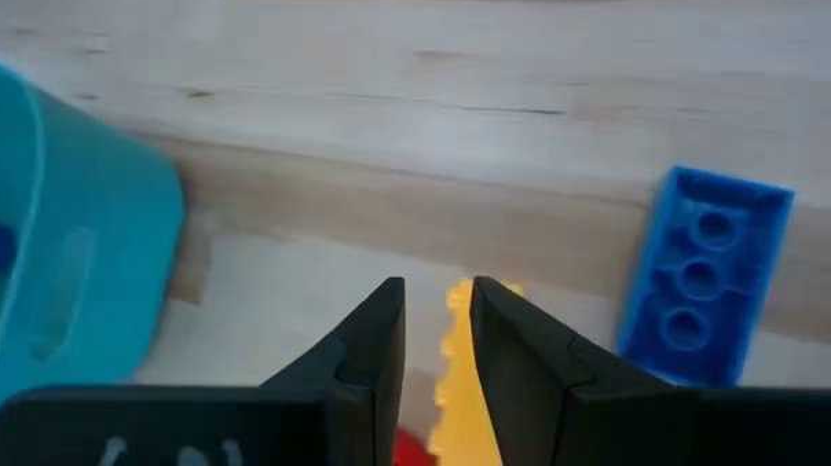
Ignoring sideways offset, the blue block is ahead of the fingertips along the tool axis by 3 centimeters.
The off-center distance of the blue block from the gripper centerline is 9 centimeters right.
